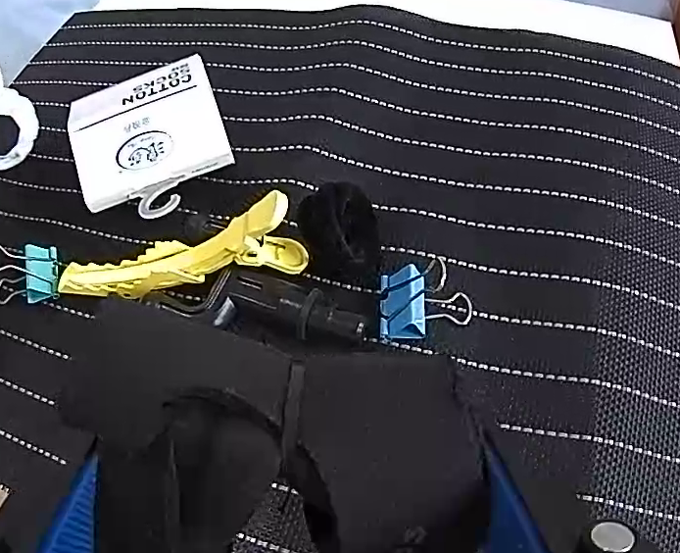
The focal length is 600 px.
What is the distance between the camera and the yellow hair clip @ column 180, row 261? Maybe 22.5 cm.
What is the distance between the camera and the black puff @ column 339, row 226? Maybe 21.6 cm.
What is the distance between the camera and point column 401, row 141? Maybe 27.0 cm.
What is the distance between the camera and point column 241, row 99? Maybe 29.9 cm.
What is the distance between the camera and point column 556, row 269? Maybe 22.4 cm.
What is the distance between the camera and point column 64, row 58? Maybe 35.0 cm.
